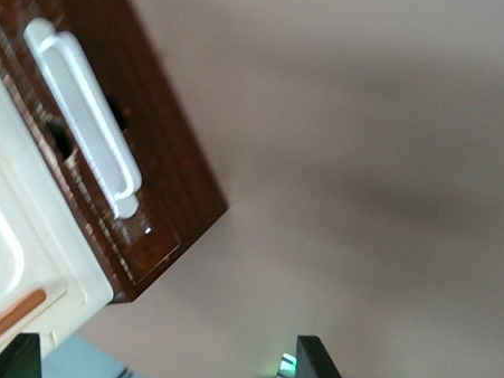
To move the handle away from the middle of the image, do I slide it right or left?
left

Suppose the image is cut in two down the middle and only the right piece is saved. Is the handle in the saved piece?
no

